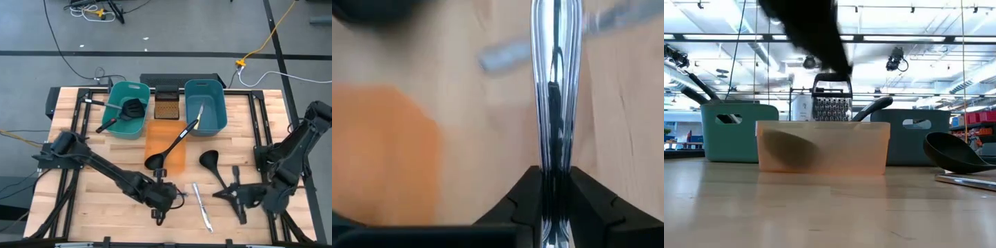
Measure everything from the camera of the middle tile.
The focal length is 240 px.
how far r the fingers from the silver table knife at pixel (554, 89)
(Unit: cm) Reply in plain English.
Straight-line range from the fingertips to the silver table knife at pixel (554, 89): 4.1 cm.
